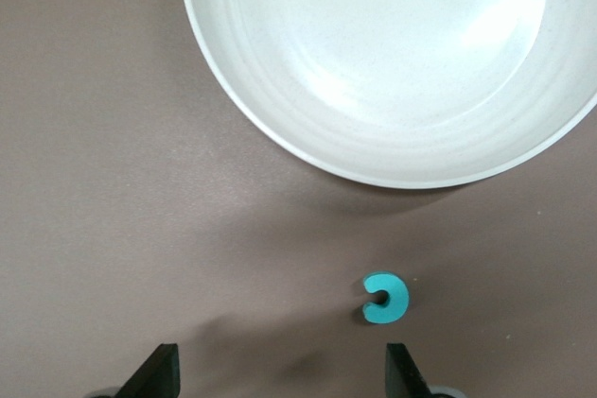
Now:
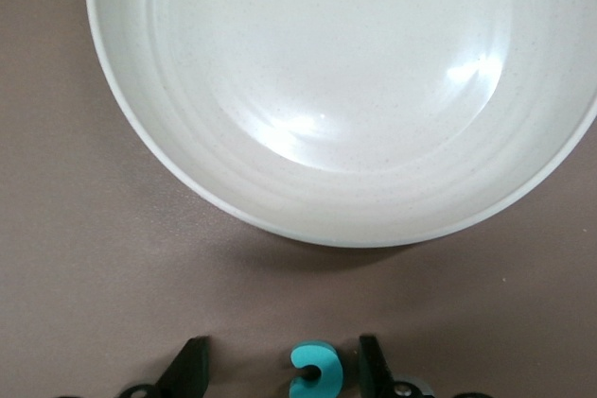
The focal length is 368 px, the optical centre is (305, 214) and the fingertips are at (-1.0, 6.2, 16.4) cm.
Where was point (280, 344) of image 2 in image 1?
[351, 277]
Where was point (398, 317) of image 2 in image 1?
[450, 249]
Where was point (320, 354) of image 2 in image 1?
[388, 281]
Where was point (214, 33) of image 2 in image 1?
[280, 9]
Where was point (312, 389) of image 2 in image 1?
[384, 308]
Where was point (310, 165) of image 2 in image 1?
[372, 123]
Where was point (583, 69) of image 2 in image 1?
out of view
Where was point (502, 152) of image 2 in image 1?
[539, 102]
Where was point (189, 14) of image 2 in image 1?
out of view
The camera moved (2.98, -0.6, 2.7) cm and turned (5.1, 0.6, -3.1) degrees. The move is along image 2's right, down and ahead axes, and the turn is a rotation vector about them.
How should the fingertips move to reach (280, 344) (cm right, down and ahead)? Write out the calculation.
Match in image 1: (351, 277)
Lens distortion: small
With the camera's turn undone = (351, 277) rotated by (-5.1, -0.6, 3.1) degrees = (344, 314)
Disparity in x = 344 - 280 = 64 px
Pixels from centre = 344 - 305 = 39 px
Depth = (focal length * move right - pixels from centre * move ahead) / disparity = (368 * 2.98 - 39 * 2.7) / 64 = (1096.64 - 105.3) / 64 = 991.34 / 64 = 15.5 cm
Right of the camera = (x - centre x) * depth / focal length = (280 - 305) * 15.5 / 368 = -1.1 cm
Down from the camera = (y - centre y) * depth / focal length = (344 - 214) * 15.5 / 368 = 5.5 cm
From the fingertips = (right, down, depth) - fingertips = (-1.1, 5.5, 15.5) - (-1.0, 6.2, 16.4) = (-0.1, -0.7, -0.9) cm
Between the fingers? yes
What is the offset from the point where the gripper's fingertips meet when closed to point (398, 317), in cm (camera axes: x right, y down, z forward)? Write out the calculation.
Match in image 1: (450, 249)
Lens distortion: small
With the camera's turn undone = (450, 249) rotated by (-5.1, -0.6, 3.1) degrees = (444, 290)
Disparity in x = 444 - 398 = 46 px
Pixels from centre = 444 - 305 = 139 px
Depth = (focal length * move right - pixels from centre * move ahead) / disparity = (368 * 2.98 - 139 * 2.7) / 46 = (1096.64 - 375.3) / 46 = 721.34 / 46 = 15.7 cm
Right of the camera = (x - centre x) * depth / focal length = (398 - 305) * 15.7 / 368 = 4.0 cm
Down from the camera = (y - centre y) * depth / focal length = (317 - 214) * 15.7 / 368 = 4.4 cm
From the fingertips = (right, down, depth) - fingertips = (4.0, 4.4, 15.7) - (-1.0, 6.2, 16.4) = (5.0, -1.8, -0.7) cm
Between the fingers? no
